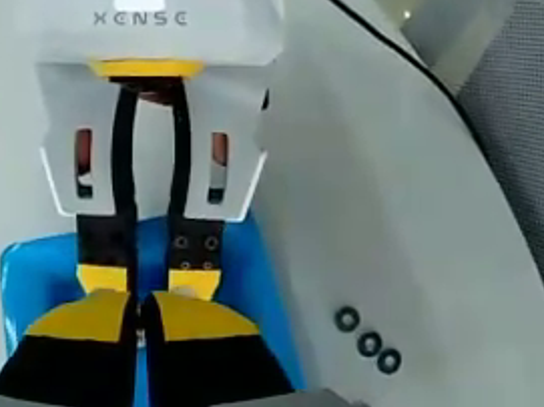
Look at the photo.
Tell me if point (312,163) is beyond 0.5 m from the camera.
No
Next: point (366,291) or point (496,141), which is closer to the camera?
point (366,291)
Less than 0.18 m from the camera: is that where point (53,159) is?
Yes
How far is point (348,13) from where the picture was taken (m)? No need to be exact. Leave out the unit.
0.36
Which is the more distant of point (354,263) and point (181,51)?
point (354,263)
